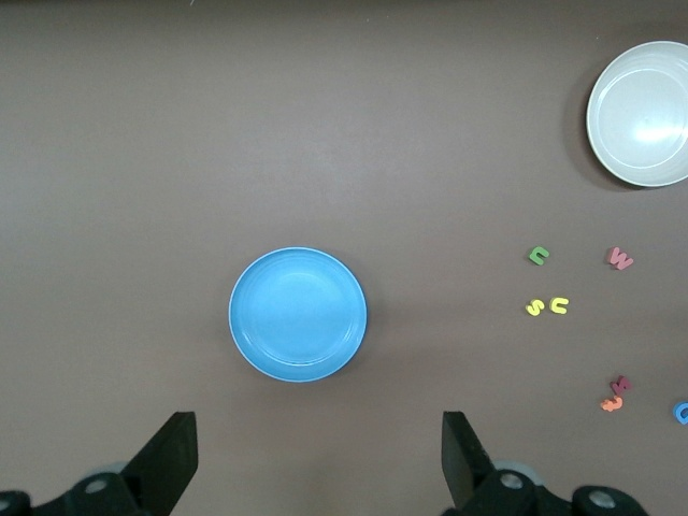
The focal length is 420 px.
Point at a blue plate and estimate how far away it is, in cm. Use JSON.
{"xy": [297, 301], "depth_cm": 61.6}
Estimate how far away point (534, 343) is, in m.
0.630
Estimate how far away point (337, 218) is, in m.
0.611
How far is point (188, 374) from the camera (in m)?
0.631
